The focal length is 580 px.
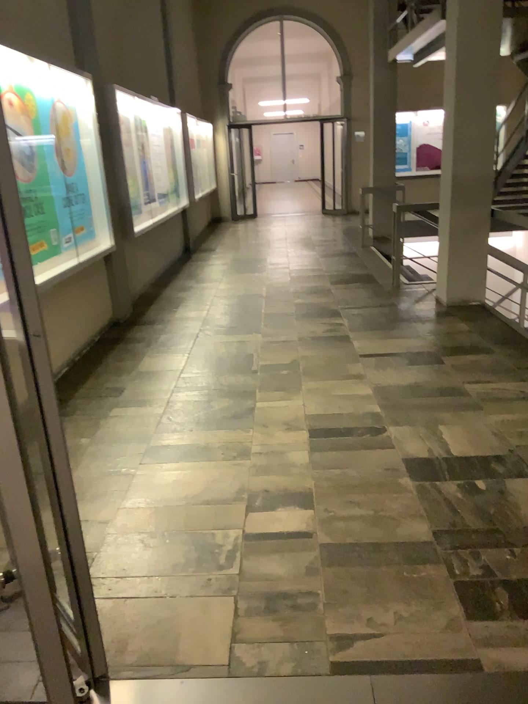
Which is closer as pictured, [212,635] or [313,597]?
[212,635]

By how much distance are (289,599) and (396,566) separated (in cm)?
42

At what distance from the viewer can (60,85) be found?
4375mm

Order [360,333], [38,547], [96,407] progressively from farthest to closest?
[360,333], [96,407], [38,547]

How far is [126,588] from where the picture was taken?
2115mm

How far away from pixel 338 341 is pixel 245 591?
288cm

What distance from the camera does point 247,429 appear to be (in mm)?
3338

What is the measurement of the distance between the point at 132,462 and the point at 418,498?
4.73ft

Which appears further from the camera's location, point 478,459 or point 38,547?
point 478,459

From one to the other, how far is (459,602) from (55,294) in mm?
3400

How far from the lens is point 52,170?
14.1ft

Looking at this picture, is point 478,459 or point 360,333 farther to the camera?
point 360,333

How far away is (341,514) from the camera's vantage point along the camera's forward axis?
8.18 ft

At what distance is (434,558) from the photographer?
7.15 feet

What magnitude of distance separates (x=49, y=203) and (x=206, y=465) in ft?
8.09

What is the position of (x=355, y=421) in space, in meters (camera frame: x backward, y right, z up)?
(-3.35, 0.53, -0.44)

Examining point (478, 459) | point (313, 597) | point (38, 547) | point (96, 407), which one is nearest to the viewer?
point (38, 547)

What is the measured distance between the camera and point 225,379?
13.4ft

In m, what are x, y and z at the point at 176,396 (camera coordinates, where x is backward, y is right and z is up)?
(-3.86, -0.57, -0.34)

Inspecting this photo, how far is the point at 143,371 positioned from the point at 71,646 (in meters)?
2.80

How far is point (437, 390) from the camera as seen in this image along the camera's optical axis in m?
3.70

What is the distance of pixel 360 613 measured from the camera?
1939 millimetres

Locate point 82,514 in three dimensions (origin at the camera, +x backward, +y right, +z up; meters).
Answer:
(-2.61, -0.80, -0.76)
